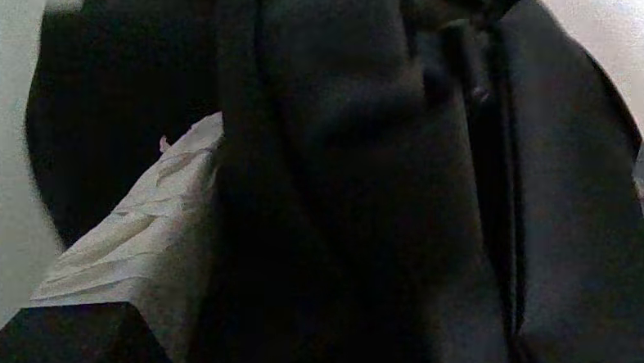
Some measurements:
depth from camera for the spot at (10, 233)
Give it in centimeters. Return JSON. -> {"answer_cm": 22.2}
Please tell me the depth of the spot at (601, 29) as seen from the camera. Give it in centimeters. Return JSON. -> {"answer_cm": 39.0}
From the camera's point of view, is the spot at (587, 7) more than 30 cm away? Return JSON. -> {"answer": true}
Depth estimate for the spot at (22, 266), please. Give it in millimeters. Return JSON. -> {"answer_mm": 217}
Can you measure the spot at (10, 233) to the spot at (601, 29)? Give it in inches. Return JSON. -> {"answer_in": 15.8}
